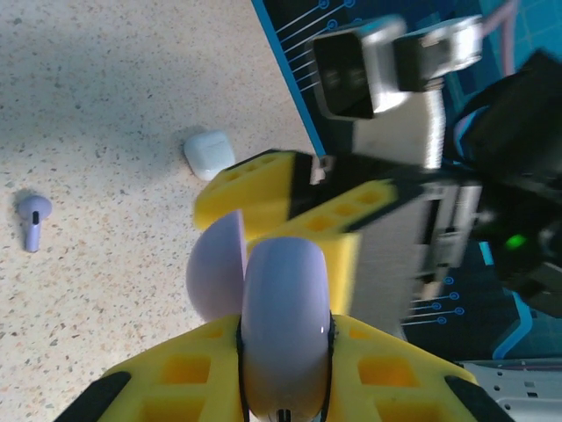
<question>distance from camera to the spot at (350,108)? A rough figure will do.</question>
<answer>approx. 17 centimeters</answer>
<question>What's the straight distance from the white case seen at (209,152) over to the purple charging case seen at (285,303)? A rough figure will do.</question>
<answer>approx. 27 centimeters</answer>
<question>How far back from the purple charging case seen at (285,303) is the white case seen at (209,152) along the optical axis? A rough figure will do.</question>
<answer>approx. 25 centimeters</answer>
